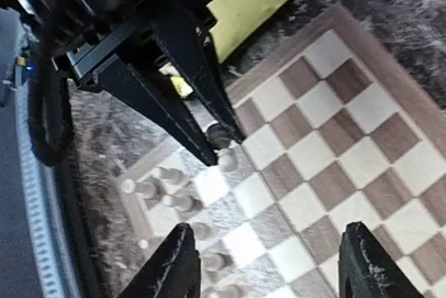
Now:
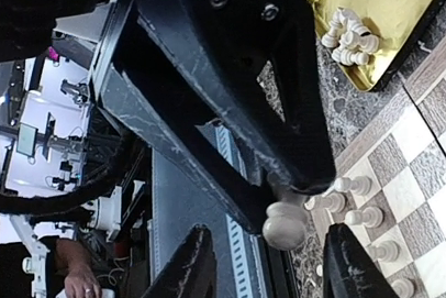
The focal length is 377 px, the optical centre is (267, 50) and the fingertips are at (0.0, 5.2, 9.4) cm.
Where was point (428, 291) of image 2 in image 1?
[237, 262]
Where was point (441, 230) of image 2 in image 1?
[244, 213]
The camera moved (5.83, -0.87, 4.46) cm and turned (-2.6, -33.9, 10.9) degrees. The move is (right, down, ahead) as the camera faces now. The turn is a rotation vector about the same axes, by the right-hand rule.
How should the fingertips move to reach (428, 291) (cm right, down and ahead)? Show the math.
Match in image 1: (237, 262)
Lens distortion: too large to triangulate
Depth by eye: about 19.3 cm
Right of the camera: about 10.4 cm
Down from the camera: about 15.5 cm
From the fingertips = (right, down, depth) - fingertips = (10.4, 15.5, 19.3) - (0.0, 5.2, 9.4) = (10.4, 10.3, 9.9) cm
Between the fingers? no
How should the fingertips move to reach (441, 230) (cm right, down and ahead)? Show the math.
Match in image 1: (244, 213)
Lens distortion: too large to triangulate
Depth by eye: about 20.3 cm
Right of the camera: about 11.0 cm
Down from the camera: about 11.4 cm
From the fingertips = (right, down, depth) - fingertips = (11.0, 11.4, 20.3) - (0.0, 5.2, 9.4) = (11.0, 6.2, 10.9) cm
Between the fingers? no
